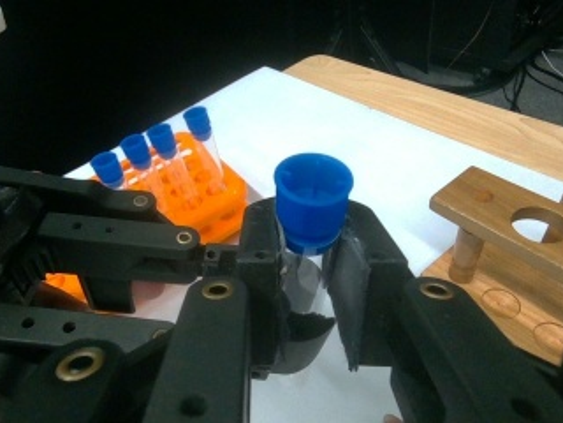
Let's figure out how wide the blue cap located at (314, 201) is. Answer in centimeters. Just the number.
1.2
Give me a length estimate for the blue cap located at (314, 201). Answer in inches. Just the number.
0.8
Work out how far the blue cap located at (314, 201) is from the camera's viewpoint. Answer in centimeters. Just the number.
6.6
